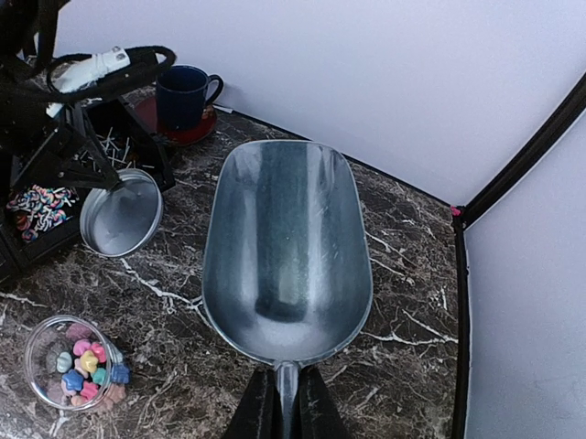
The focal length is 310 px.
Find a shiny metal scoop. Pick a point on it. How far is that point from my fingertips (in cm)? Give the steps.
Where the fingertips would meet: at (285, 378), depth ~ 9.4 cm
Shiny metal scoop: at (287, 276), depth ~ 11.8 cm
Ahead = object depth - fingertip depth = 11.8 - 9.4 = 2.4 cm
Right of the fingertips ~ 0.1 cm
Down from the fingertips ~ -3.0 cm
Straight-line distance = sqrt(ahead**2 + right**2 + down**2) = sqrt(2.4**2 + 0.1**2 + (-3.0)**2) = 3.8 cm
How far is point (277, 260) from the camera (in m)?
0.121
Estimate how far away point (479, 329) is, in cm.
46.8
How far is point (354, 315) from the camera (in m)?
0.098
